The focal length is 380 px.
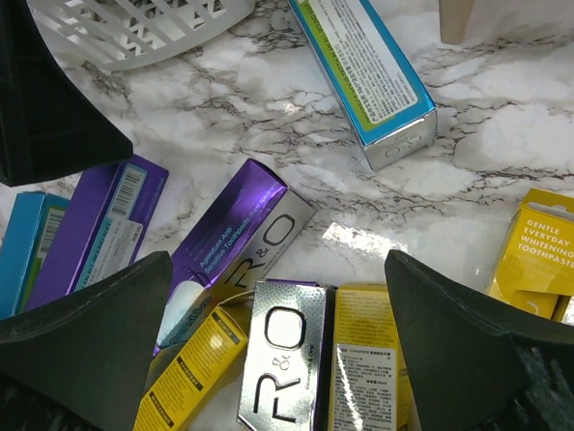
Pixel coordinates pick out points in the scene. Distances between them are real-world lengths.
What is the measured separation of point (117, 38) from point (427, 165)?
0.358 meters

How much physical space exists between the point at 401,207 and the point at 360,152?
51mm

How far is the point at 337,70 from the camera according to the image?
248 mm

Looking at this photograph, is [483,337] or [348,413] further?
[348,413]

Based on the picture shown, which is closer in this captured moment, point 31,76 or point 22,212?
point 31,76

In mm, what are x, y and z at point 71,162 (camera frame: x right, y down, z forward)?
(-128, -31, 224)

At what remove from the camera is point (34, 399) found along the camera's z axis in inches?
2.86

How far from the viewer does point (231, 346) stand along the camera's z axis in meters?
0.232

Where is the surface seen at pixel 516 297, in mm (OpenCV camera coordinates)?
(114, 40, 185)

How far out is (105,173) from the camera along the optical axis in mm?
299

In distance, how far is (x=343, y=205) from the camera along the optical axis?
26.8 cm

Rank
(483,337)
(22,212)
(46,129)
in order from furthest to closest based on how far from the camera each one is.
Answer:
(22,212)
(46,129)
(483,337)

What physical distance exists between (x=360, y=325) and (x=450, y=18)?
20.4 centimetres

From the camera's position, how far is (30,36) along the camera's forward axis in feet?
0.600

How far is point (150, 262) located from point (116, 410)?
0.152 feet

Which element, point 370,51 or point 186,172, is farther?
point 186,172

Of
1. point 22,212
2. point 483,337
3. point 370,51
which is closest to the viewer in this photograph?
point 483,337

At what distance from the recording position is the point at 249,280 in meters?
0.266

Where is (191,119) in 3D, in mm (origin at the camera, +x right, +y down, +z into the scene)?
(-87, -87, 344)

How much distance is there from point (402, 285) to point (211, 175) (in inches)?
8.88

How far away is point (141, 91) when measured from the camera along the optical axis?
380 mm

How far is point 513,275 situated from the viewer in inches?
7.32

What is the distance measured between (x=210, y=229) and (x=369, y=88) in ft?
0.444
